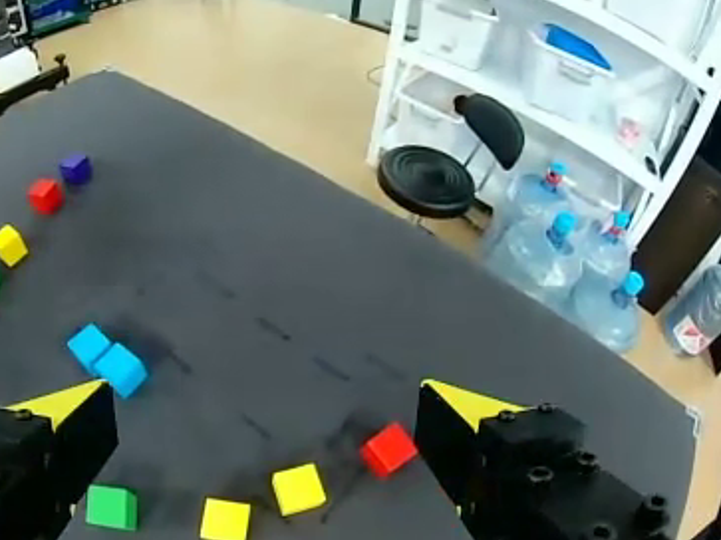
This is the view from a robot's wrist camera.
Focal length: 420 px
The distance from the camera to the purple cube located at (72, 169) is 42.6 cm.
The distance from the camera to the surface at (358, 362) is 37.6 cm.
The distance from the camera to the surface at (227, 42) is 249.9 cm.
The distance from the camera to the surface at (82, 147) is 49.1 cm.
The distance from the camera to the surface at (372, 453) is 30.0 cm.
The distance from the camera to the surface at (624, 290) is 96.7 cm.
